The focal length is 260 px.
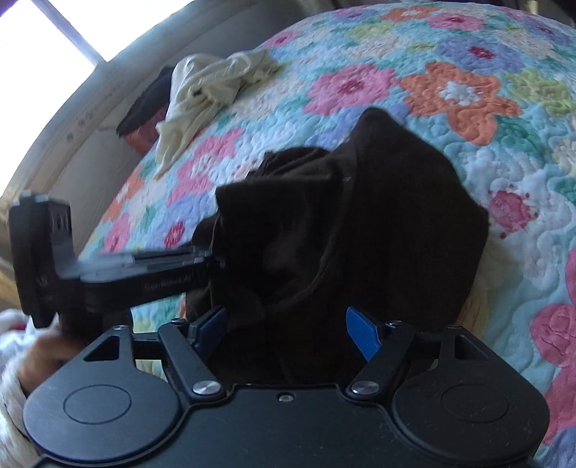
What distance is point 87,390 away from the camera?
0.045 meters

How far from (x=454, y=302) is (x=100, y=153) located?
1166mm

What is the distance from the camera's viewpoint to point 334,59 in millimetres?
444

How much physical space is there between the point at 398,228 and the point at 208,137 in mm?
449

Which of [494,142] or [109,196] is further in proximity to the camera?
[109,196]

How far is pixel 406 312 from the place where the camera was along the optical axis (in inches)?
5.95

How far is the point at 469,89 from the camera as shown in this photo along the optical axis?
24.2 centimetres

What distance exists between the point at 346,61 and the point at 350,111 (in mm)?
211

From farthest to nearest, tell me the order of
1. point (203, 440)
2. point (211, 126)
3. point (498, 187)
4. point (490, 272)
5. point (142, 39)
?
1. point (142, 39)
2. point (211, 126)
3. point (498, 187)
4. point (490, 272)
5. point (203, 440)

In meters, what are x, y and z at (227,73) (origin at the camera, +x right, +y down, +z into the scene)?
(-0.131, -0.400, 0.502)

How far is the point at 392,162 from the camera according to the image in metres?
0.181

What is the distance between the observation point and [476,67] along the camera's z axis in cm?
25.2

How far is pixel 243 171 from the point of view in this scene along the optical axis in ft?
1.215

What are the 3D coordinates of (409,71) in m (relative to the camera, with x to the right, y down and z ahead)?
(0.190, -0.272, 0.310)

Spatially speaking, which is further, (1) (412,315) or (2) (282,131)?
(2) (282,131)

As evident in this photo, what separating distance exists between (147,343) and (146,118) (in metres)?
0.840

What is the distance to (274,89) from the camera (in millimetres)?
470

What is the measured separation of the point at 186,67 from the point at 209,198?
16.69 inches

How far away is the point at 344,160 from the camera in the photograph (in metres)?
0.189

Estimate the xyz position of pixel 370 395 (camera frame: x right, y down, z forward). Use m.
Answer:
(0.019, 0.032, 0.051)

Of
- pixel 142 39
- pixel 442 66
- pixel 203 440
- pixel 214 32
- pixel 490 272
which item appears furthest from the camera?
pixel 214 32

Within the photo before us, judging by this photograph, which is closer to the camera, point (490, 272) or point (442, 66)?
point (490, 272)

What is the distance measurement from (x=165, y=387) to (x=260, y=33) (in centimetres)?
151.6
